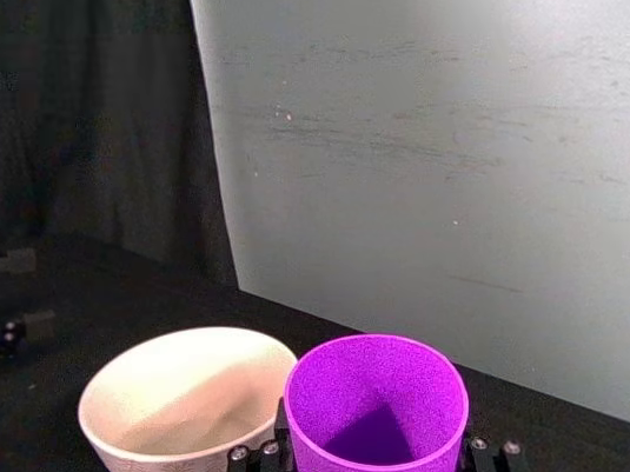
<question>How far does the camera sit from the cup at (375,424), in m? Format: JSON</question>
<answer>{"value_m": 0.16}</answer>
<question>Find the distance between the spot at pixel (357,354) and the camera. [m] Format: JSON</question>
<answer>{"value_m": 0.15}</answer>
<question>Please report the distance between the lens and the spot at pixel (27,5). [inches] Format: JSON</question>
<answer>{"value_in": 29}</answer>
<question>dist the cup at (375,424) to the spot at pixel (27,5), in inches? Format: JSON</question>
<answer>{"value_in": 34}</answer>
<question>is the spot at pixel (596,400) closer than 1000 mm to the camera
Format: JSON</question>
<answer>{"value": true}</answer>
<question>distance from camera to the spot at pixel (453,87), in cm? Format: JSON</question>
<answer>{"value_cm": 66}</answer>
